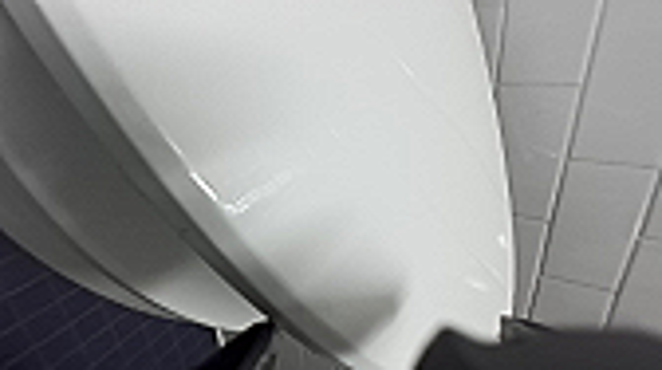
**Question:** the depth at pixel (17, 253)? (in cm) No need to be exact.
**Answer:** 52 centimetres.

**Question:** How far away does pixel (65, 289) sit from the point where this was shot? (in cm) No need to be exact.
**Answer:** 58 centimetres.

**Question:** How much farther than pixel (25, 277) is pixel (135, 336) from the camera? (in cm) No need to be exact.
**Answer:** 17 centimetres.

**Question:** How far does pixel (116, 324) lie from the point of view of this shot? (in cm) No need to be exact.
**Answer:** 66 centimetres.

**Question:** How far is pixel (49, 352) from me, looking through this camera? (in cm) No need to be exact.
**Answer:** 57 centimetres.

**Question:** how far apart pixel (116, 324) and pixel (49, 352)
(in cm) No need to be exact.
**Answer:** 11 centimetres.

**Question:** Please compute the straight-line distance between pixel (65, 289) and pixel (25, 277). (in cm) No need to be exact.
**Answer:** 6 centimetres.

